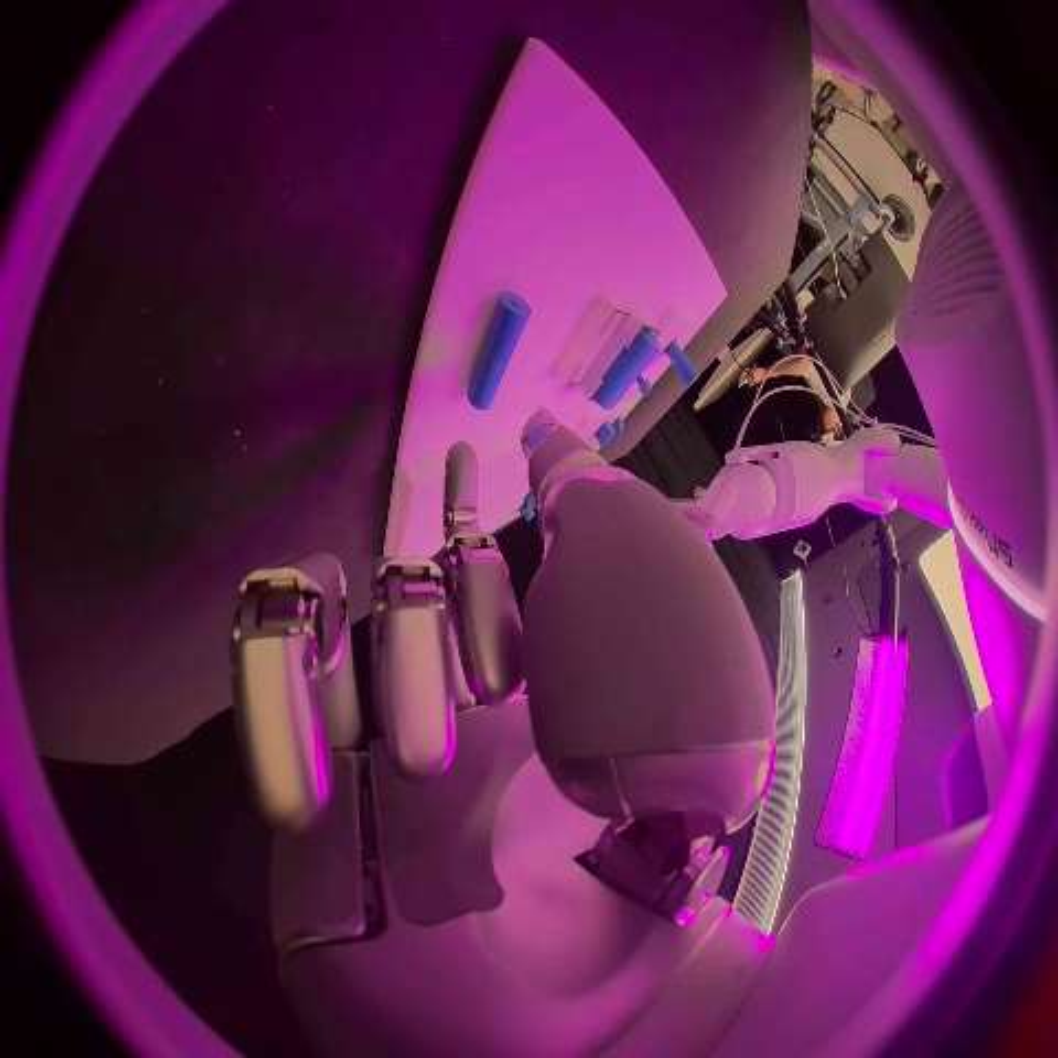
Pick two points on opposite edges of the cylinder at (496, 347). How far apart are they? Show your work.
Physical size ≈ 4.8 cm
Edge pixels: (473, 404), (518, 298)
Size in pixels = sqrt((518 - 473)^2 + (404 - 298)^2) = 115 px
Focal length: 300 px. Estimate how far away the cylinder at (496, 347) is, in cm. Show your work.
Depth = focal length * physical size / size in pixels = 300 * 4.8 / 115 = 12.5 cm
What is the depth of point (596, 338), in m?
0.17
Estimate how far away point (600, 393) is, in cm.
21.5
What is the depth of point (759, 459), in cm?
35.0
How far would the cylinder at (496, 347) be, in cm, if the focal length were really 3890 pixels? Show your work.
Depth = focal length * physical size / size in pixels = 3890 * 4.8 / 115 = 162.4 cm
